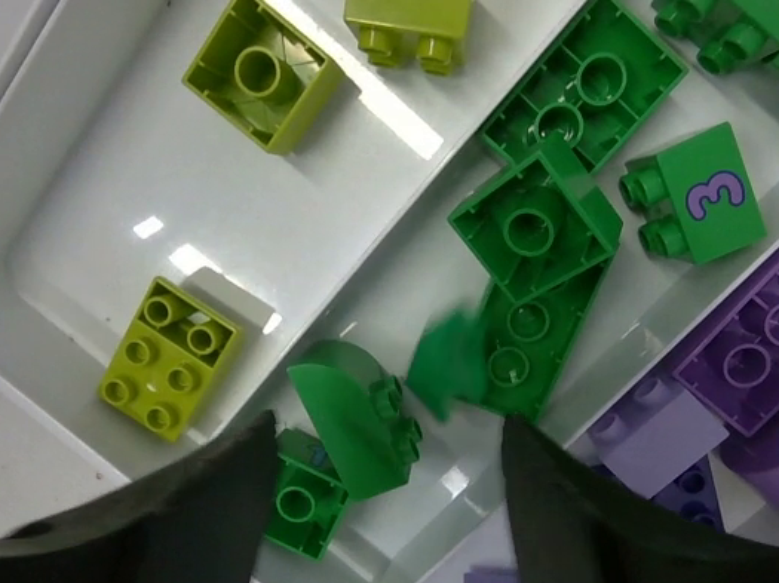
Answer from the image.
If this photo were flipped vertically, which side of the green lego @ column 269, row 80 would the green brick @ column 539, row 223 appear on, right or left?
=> Right.
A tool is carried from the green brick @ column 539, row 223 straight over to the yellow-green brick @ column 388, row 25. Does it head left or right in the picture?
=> Left.
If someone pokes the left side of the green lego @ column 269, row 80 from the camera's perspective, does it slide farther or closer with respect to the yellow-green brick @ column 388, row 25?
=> Closer.
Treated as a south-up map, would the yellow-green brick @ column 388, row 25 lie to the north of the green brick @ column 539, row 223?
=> No.
